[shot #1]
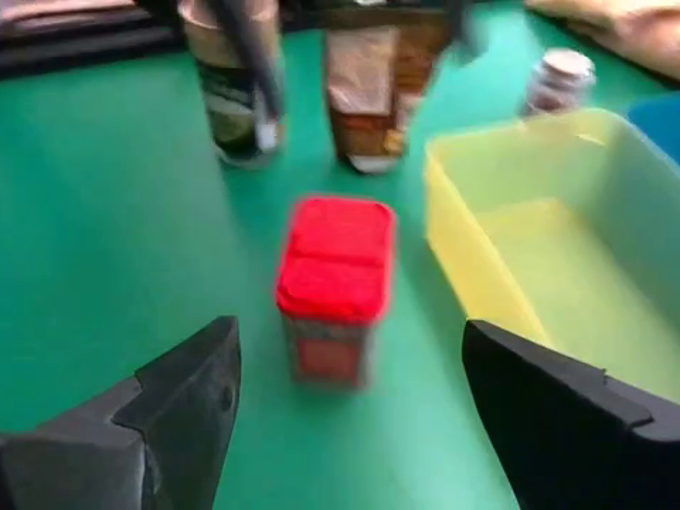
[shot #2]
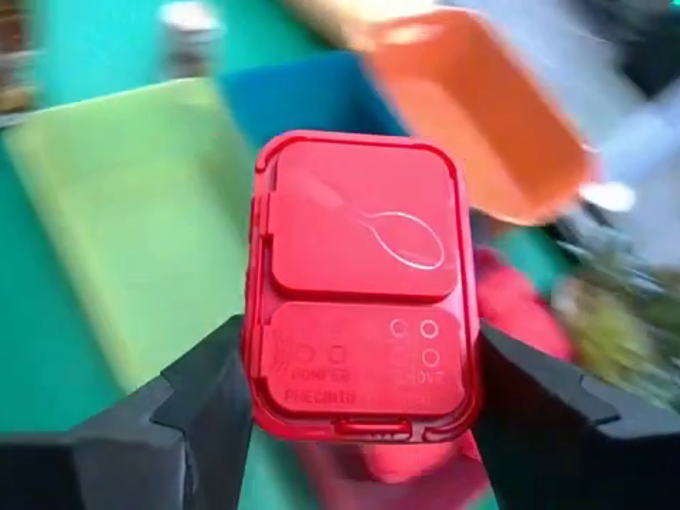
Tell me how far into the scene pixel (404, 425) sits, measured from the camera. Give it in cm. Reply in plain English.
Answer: Maybe 8.3 cm.
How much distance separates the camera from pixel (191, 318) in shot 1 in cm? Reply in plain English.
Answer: Approximately 28.2 cm.
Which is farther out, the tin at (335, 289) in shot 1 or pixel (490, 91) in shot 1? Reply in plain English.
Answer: Pixel (490, 91) in shot 1, I'd say.
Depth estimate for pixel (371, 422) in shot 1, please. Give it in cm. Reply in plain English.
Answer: Looks like 24.9 cm.
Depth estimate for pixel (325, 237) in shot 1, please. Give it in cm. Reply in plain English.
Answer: The camera is 19.3 cm from pixel (325, 237) in shot 1.
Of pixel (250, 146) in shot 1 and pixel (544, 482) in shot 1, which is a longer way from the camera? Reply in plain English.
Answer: Pixel (250, 146) in shot 1 is the farther one.
